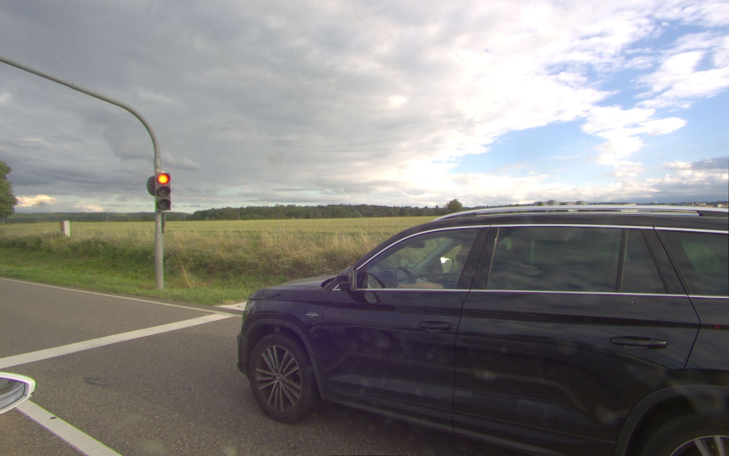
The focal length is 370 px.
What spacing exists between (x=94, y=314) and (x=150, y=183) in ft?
16.9

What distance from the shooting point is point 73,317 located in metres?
7.22

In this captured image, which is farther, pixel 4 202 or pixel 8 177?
pixel 8 177

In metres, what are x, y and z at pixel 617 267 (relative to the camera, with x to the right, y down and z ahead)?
(1.52, 0.19, 2.23)

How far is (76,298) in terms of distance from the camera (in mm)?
9406

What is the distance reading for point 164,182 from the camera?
11.4 meters

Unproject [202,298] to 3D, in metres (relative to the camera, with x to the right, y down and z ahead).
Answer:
(-3.90, 1.46, 8.98)

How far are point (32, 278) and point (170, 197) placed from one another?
751cm

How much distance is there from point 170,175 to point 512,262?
11486 millimetres

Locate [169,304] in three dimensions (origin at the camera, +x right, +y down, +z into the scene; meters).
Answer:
(-4.42, 1.51, 8.41)

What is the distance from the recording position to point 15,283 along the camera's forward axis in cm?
1255

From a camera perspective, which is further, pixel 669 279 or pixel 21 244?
pixel 21 244

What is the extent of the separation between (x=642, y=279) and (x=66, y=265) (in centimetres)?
2634

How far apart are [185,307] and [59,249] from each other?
2225 cm

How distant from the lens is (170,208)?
37.5ft

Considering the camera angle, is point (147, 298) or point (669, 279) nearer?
point (669, 279)

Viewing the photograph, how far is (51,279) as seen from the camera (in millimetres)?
13418

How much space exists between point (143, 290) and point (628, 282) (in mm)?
11358

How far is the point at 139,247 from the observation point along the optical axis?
17.9 m

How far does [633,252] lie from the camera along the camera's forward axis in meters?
1.97

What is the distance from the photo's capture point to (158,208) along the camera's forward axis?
37.2 ft

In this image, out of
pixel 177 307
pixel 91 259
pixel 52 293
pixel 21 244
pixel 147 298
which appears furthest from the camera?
pixel 21 244

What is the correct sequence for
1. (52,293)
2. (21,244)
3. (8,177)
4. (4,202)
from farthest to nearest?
(8,177) > (4,202) > (21,244) > (52,293)
